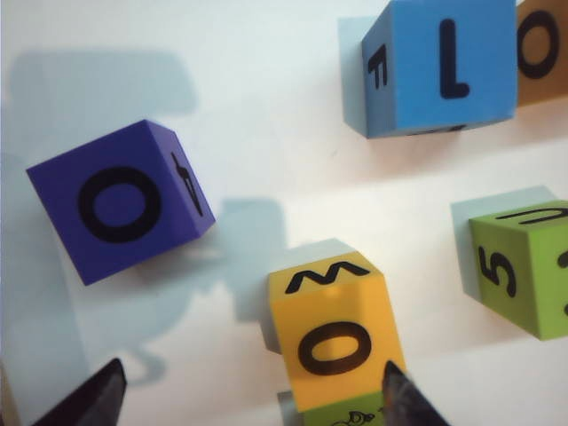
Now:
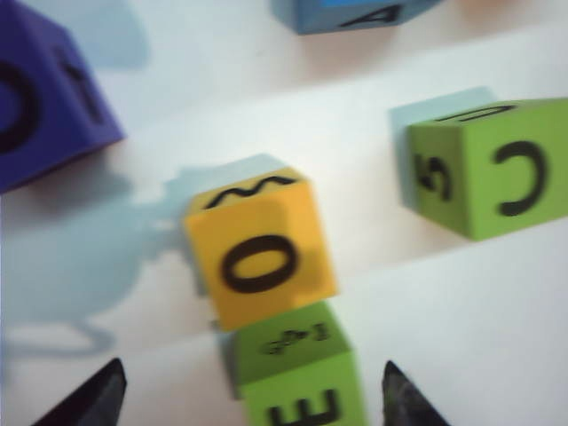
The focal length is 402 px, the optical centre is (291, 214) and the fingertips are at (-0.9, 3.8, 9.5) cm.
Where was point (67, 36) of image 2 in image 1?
[175, 139]
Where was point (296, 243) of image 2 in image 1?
[369, 331]
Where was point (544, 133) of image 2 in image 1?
out of view
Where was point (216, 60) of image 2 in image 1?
[294, 158]
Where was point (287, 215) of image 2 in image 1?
[362, 304]
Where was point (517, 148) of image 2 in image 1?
out of view
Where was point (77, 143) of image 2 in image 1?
[187, 234]
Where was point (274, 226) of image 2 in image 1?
[349, 314]
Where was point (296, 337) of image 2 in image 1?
[361, 419]
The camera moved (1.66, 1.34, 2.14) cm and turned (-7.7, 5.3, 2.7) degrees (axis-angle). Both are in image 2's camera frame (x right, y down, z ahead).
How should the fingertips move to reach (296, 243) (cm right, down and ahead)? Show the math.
Match in image 1: (369, 331)
Lens distortion: small
With the camera's turn undone = (369, 331) rotated by (7.7, -5.3, -2.7) degrees = (333, 270)
Disparity in x = 333 - 296 = 37 px
Pixels from centre = 333 - 291 = 42 px
Depth = (focal length * move right - pixels from centre * move ahead) / disparity = (402 * 1.66 - 42 * 2.14) / 37 = (667.32 - 89.88) / 37 = 577.44 / 37 = 15.6 cm
Right of the camera = (x - centre x) * depth / focal length = (296 - 291) * 15.6 / 402 = 0.2 cm
Down from the camera = (y - centre y) * depth / focal length = (243 - 214) * 15.6 / 402 = 1.1 cm
From the fingertips = (right, down, depth) - fingertips = (0.2, 1.1, 15.6) - (-0.9, 3.8, 9.5) = (1.1, -2.7, 6.1) cm
Between the fingers? no
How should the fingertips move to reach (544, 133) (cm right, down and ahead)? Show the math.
Match in image 1: out of view, so can't triangulate
Estimated depth: about 16.4 cm
Right of the camera = (x - centre x) * depth / focal length = (544 - 291) * 16.4 / 402 = 10.3 cm
Down from the camera = (y - centre y) * depth / focal length = (133 - 214) * 16.4 / 402 = -3.3 cm
From the fingertips = (right, down, depth) - fingertips = (10.3, -3.3, 16.4) - (-0.9, 3.8, 9.5) = (11.2, -7.1, 6.9) cm
Between the fingers? no
